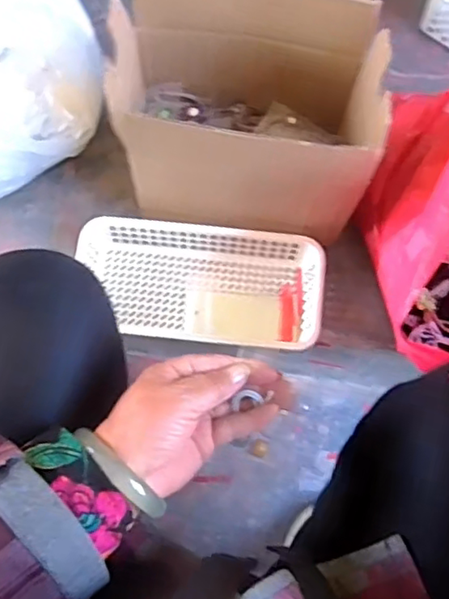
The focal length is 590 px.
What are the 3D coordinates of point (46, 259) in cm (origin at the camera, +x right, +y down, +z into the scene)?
(-13.2, -2.9, 43.7)

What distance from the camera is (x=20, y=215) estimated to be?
0.73 metres

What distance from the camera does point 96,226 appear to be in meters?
0.67

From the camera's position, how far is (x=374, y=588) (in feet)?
1.28

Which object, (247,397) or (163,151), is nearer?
(247,397)

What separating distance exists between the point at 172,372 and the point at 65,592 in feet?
0.48

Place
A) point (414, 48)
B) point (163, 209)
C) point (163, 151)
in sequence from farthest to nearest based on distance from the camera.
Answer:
point (414, 48) > point (163, 209) > point (163, 151)

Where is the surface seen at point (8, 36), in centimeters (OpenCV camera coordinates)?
(-24.0, -28.9, 67.5)

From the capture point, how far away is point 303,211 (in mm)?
621

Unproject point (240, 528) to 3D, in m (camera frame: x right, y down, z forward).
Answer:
(0.021, 0.308, 0.777)

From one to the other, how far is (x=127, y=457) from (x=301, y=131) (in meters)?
0.45

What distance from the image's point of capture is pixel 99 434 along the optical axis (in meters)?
0.36

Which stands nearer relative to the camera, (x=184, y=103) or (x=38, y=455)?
(x=38, y=455)

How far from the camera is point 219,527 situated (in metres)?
0.78

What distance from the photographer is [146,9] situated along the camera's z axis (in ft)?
1.88

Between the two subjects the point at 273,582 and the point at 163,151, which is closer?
the point at 273,582

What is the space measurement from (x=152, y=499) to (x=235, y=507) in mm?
469

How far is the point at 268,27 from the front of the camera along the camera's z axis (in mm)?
589

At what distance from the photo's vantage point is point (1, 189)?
666mm

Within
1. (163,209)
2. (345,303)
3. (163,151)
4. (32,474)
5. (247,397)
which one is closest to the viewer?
(32,474)

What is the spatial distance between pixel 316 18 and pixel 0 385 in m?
0.43

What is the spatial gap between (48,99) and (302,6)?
261 mm

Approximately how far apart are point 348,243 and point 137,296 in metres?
0.26
